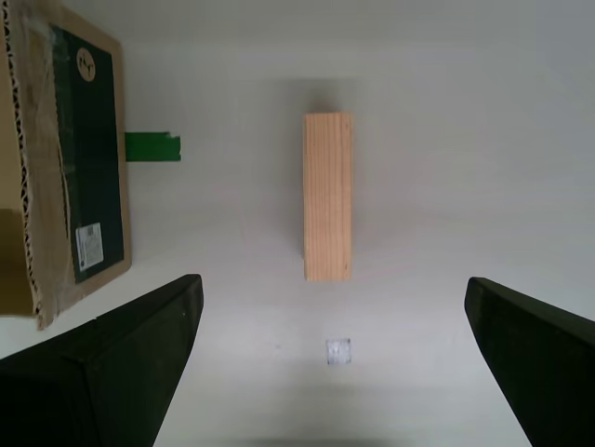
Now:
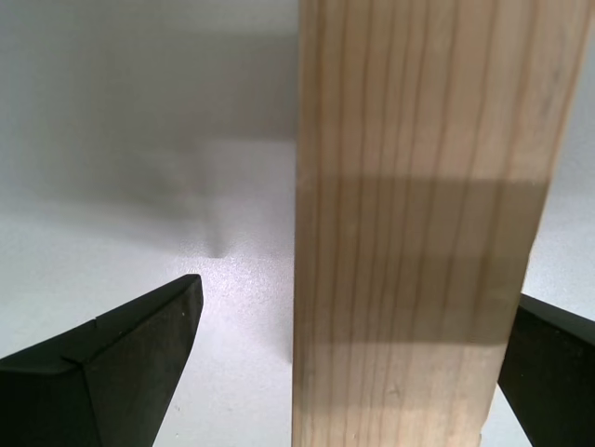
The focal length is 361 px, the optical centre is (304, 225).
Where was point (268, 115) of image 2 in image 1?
[293, 159]
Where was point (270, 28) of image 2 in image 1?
[293, 132]
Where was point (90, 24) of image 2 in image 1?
[237, 134]
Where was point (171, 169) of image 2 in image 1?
[259, 178]
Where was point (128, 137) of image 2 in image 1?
[246, 168]
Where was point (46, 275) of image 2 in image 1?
[210, 220]
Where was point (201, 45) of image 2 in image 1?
[271, 138]
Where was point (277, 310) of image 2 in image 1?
[297, 234]
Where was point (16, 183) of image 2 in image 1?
[206, 185]
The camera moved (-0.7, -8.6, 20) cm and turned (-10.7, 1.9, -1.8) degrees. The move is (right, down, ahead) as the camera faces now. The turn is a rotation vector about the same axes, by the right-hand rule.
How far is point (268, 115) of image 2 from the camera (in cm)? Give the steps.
In image 1: (293, 159)
Lens distortion: small
Without the rotation = (293, 159) rotated by (10.7, -1.9, 1.8) degrees = (283, 85)
Disparity in y = 85 - 115 = -30 px
Pixels from centre = 85 - 225 = -140 px
Depth = (focal length * move down - pixels from centre * move ahead) / disparity = (361 * (-8.6) - (-140) * 20) / (-30) = (-3104.6 - (-2800)) / (-30) = -304.6 / (-30) = 10.2 cm
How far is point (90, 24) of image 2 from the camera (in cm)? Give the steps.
In image 1: (237, 134)
Lens distortion: small
Without the rotation = (237, 134) rotated by (10.7, -1.9, 1.8) degrees = (224, 54)
Disparity in x = 224 - 90 = 134 px
Pixels from centre = 224 - 304 = -80 px
Depth = (focal length * move right - pixels from centre * move ahead) / disparity = (361 * (-0.7) - (-80) * 20) / 134 = (-252.7 - (-1600)) / 134 = 1347.3 / 134 = 10.1 cm
